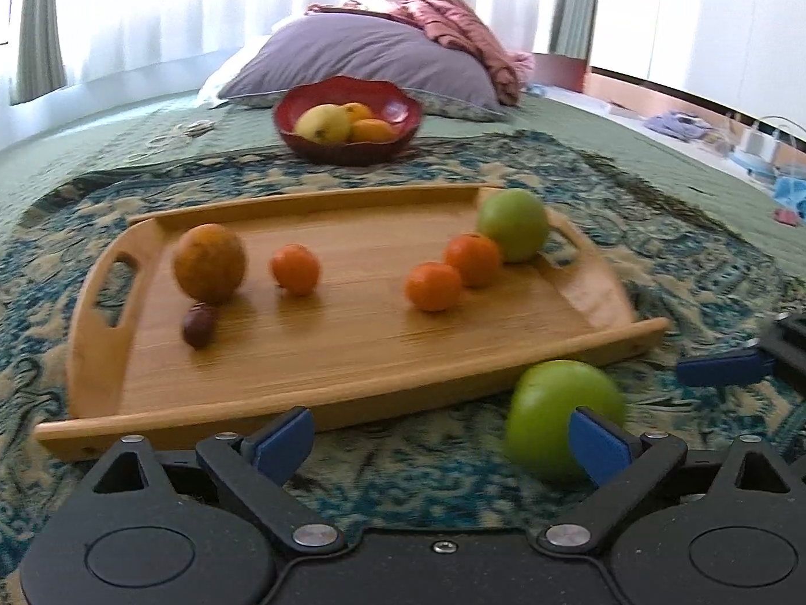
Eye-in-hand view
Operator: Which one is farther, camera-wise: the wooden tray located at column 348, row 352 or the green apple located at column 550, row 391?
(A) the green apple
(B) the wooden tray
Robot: B
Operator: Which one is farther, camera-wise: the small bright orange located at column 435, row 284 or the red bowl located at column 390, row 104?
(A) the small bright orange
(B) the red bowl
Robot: B
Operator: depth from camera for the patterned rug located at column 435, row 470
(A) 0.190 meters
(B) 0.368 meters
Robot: A
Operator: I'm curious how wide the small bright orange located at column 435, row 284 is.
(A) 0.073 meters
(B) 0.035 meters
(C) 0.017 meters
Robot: B
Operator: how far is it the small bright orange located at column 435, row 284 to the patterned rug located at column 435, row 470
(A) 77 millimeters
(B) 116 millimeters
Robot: B
